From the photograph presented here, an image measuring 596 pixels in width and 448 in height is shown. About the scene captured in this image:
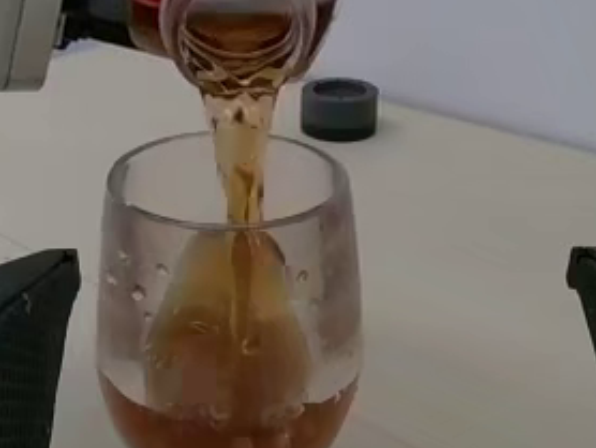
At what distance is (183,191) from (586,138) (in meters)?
0.512

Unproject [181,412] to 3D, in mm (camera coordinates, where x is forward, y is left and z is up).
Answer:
(213, 30, -48)

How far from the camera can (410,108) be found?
29.78 inches

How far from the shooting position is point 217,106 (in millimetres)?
217

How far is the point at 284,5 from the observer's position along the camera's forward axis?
210 mm

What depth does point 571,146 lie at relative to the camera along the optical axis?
679 mm

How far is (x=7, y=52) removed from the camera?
0.184m

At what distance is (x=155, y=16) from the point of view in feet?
0.704

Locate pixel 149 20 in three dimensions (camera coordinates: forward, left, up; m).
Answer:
(0.218, 0.039, 0.053)

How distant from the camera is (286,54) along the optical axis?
215 mm

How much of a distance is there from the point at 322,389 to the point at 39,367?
0.480 feet

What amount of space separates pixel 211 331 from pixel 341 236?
0.042 metres

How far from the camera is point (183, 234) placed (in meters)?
0.196

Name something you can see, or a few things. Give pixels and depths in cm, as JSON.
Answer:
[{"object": "dark tape roll", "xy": [337, 108], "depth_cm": 68.6}]
